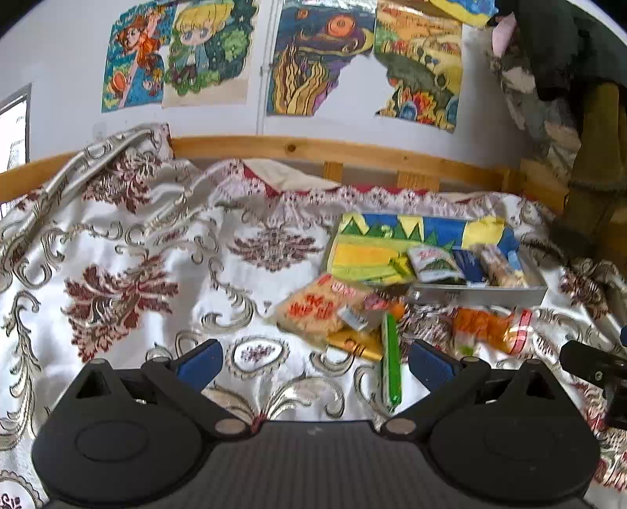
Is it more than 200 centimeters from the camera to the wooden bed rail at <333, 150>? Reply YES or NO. NO.
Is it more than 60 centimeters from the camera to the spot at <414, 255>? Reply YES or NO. NO.
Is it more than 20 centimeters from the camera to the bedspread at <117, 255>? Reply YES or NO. YES.
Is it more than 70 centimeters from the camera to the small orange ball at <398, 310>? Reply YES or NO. NO.
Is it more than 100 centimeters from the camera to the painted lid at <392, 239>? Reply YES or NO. NO.
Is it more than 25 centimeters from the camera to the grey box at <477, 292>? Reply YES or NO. YES.
